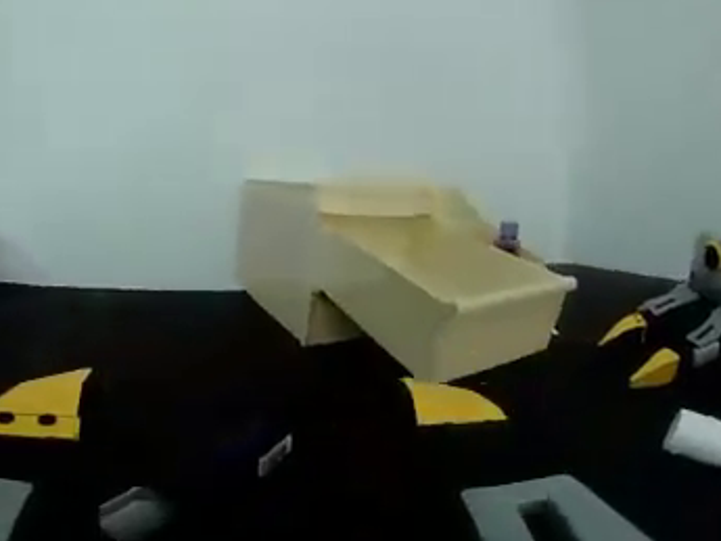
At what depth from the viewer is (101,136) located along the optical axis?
0.440 m

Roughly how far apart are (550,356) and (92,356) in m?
0.401

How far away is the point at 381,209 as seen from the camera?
16.04 inches

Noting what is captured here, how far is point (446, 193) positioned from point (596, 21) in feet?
1.906

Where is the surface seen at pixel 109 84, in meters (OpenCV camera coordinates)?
(-0.295, -0.217, 0.430)

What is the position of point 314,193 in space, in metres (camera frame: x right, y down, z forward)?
(-0.039, -0.066, 0.374)

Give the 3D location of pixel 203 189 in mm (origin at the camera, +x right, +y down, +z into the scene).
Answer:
(-196, -101, 522)

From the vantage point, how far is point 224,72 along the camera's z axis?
1.640 ft

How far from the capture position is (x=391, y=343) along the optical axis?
288mm

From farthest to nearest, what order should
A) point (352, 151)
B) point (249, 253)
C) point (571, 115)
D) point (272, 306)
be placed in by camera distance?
point (571, 115) → point (352, 151) → point (249, 253) → point (272, 306)

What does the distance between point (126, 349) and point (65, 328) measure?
0.245 feet

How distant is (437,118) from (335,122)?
19.4cm

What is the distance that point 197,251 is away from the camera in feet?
1.765

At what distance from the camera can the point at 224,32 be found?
0.487m

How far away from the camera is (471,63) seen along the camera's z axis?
710 mm

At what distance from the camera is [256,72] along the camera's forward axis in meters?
0.521

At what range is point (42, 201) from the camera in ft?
1.380

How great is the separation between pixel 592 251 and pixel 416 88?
1.852ft

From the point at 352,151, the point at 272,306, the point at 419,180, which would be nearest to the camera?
the point at 272,306

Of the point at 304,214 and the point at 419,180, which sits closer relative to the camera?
the point at 304,214

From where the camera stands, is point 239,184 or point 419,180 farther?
point 419,180

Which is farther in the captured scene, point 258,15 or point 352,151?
point 352,151

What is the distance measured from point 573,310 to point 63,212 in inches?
26.36
